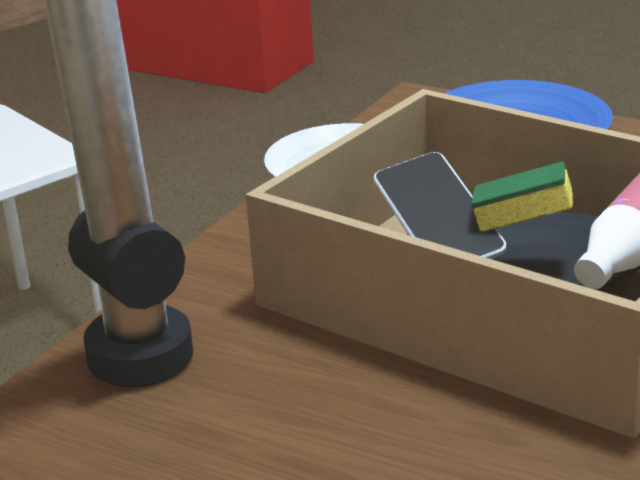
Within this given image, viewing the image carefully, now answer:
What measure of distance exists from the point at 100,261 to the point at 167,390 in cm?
13.4

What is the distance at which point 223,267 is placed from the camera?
139.5 centimetres

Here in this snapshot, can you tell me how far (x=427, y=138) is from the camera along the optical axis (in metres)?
1.485

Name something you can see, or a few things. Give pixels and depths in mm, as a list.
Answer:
- phone (436, 205): 1284 mm

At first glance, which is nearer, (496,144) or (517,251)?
(517,251)

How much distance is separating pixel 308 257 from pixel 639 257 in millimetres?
297

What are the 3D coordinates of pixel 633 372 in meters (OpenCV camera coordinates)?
(0.248, 0.105, 1.077)

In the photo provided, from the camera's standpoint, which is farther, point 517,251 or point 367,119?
point 367,119

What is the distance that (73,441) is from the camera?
1144mm

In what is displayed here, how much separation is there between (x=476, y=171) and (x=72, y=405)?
0.519 m

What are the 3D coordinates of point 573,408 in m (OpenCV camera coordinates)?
(0.211, 0.140, 1.131)

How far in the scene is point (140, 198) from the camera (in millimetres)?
1154

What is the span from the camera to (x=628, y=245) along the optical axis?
117.0 centimetres

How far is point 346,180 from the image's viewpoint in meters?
1.379

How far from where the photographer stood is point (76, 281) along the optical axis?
322.5 centimetres

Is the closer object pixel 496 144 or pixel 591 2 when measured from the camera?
pixel 496 144

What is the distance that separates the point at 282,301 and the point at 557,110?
1.824 ft

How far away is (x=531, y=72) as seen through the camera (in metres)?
4.242
